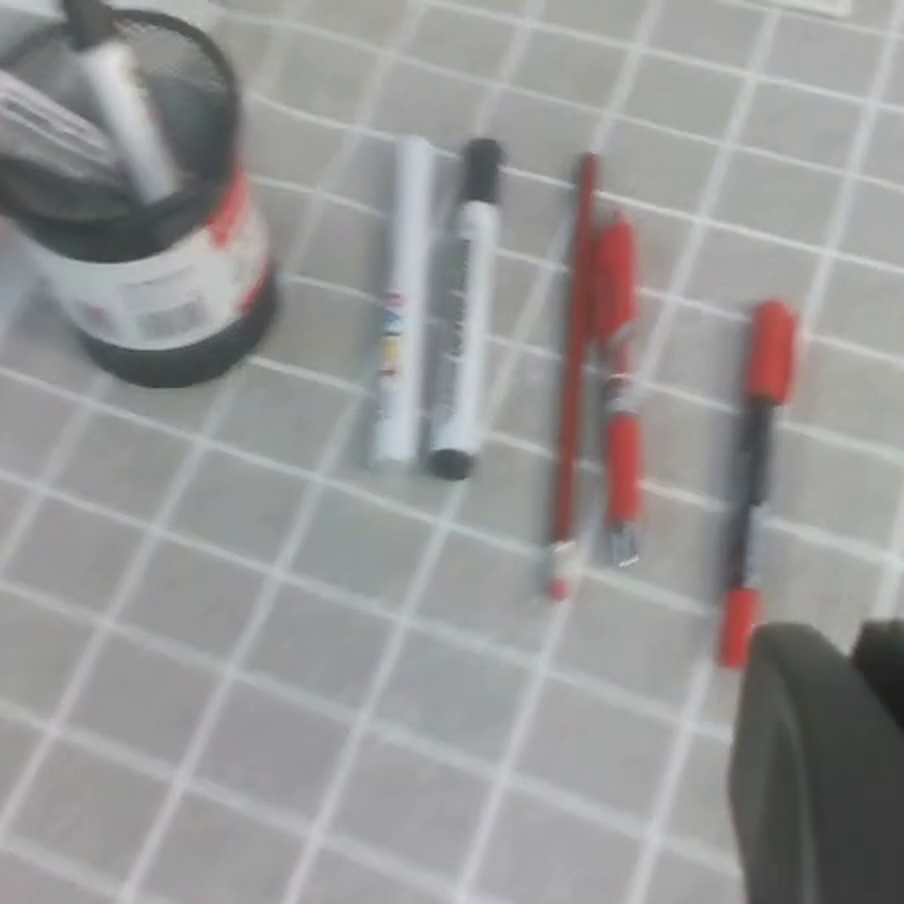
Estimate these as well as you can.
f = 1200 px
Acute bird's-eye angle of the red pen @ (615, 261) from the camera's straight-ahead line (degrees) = 4 deg
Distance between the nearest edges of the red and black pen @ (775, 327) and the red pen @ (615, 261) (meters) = 0.03 m
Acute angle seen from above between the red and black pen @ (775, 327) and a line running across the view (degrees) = 79 deg
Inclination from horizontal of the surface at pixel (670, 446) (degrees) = 0 deg
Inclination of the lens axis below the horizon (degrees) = 63 deg
